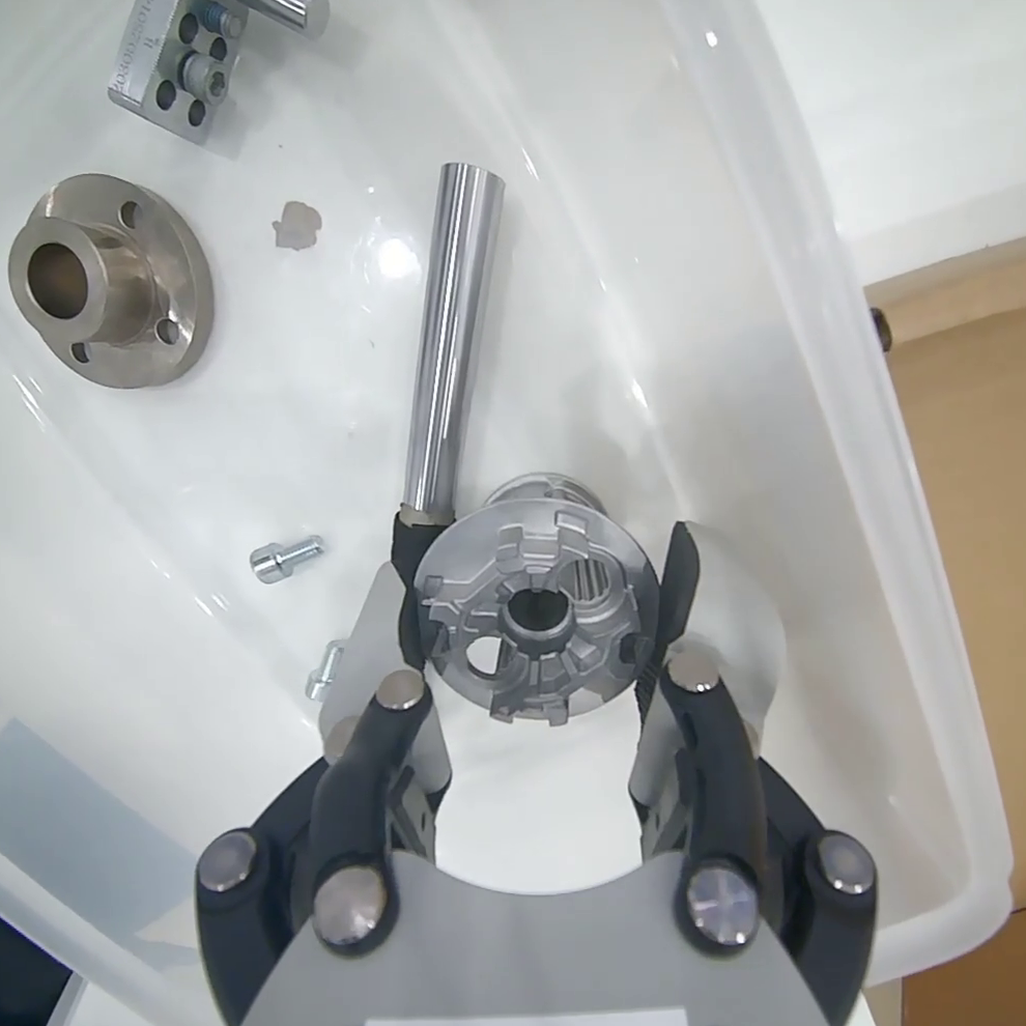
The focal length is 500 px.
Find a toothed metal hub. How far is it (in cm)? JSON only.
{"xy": [534, 605], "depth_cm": 11.3}
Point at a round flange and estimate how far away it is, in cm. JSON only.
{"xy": [110, 295], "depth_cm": 12.4}
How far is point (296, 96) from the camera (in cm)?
12.2
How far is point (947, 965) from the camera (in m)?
0.23
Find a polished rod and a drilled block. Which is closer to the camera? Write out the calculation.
Polished rod: pixel (451, 336), depth ≈ 13.8 cm
Drilled block: pixel (176, 67), depth ≈ 10.7 cm
Comparison: 10.7 < 13.8
Closer to the camera: drilled block
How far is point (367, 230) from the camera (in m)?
0.14
